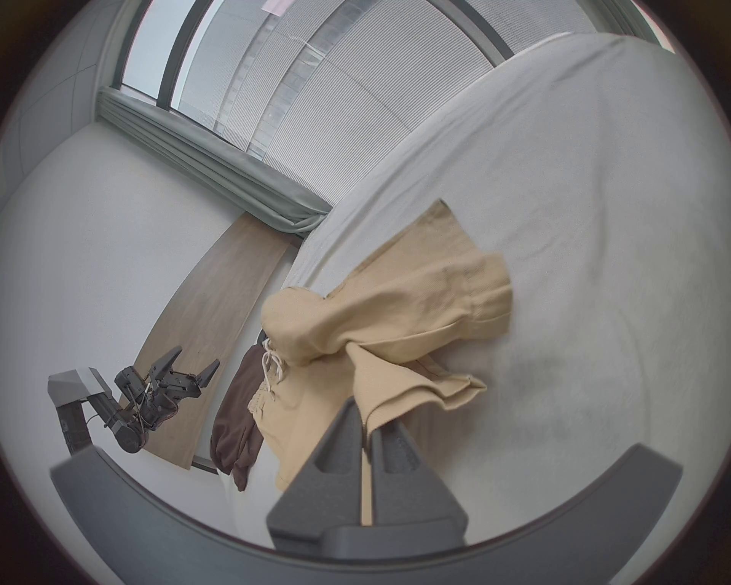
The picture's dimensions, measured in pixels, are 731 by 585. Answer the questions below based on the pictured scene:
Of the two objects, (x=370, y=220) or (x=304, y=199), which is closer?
(x=370, y=220)

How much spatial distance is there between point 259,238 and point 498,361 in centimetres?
136.2

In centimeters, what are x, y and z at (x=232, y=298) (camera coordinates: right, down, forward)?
(-69.8, 3.3, 91.5)

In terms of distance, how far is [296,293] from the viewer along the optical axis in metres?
0.375

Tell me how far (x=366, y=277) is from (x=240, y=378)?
0.459m

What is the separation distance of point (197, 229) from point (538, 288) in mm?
1460

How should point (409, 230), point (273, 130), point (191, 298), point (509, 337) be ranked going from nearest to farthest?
point (509, 337), point (409, 230), point (191, 298), point (273, 130)

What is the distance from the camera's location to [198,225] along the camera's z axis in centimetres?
95.1

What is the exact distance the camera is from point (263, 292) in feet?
3.586

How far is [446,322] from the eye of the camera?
0.116 meters

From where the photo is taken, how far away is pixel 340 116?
0.858 metres

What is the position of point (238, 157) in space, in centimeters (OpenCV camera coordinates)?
(-76.7, -81.3, 91.3)

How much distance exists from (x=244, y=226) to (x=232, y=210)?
199mm

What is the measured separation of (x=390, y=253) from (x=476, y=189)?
5.68 inches

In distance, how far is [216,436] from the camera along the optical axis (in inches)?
14.64

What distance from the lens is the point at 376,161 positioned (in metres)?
1.039

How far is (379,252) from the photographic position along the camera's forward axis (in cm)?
30.4

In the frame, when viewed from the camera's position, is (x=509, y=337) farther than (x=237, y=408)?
No

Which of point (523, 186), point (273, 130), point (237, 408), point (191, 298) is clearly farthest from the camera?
point (273, 130)

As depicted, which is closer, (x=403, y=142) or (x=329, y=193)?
(x=403, y=142)

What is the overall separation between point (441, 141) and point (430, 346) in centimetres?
50.4

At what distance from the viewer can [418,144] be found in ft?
1.718

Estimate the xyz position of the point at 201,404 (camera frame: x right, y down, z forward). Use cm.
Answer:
(-70.5, 47.9, 61.9)
